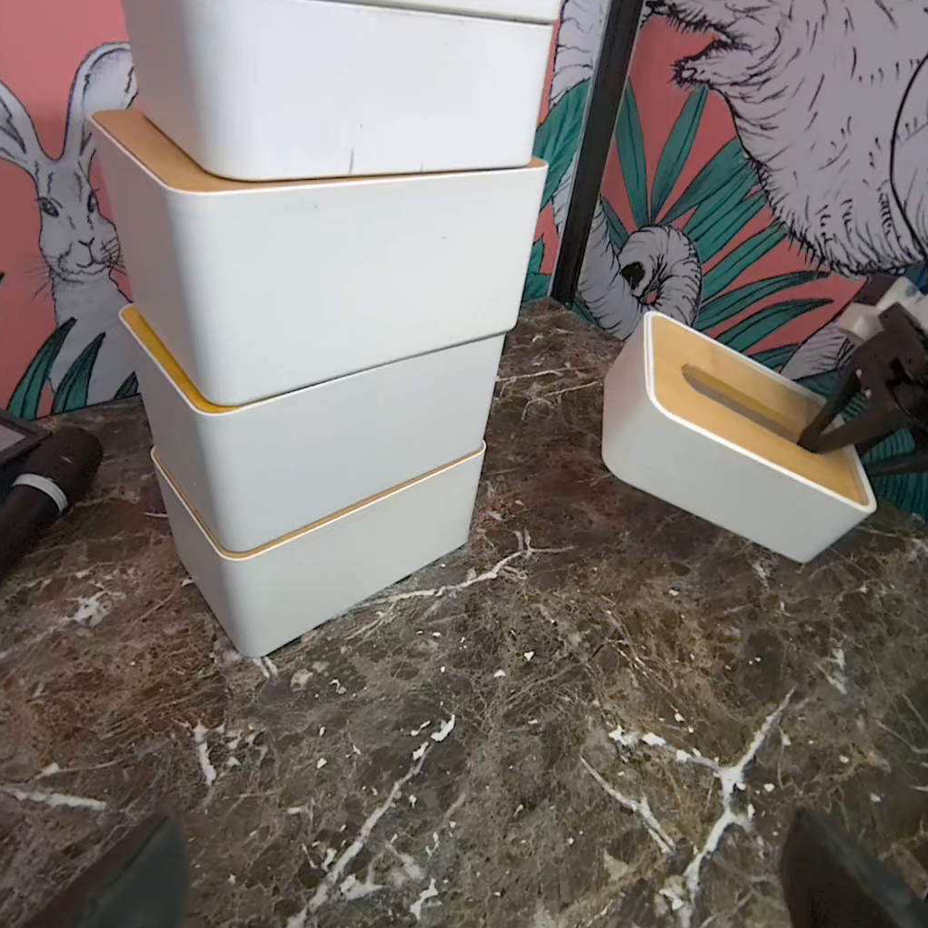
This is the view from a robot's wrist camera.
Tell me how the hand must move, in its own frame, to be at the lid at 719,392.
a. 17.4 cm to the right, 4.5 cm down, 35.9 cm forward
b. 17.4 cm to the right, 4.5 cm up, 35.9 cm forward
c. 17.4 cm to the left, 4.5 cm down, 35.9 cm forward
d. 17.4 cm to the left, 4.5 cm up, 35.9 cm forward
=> a
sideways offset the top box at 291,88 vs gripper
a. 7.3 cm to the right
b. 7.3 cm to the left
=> b
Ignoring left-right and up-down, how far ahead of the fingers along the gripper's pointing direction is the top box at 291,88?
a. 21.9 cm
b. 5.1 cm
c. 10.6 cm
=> a
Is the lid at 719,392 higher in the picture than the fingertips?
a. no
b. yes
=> b
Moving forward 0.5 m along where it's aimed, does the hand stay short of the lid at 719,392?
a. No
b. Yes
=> a
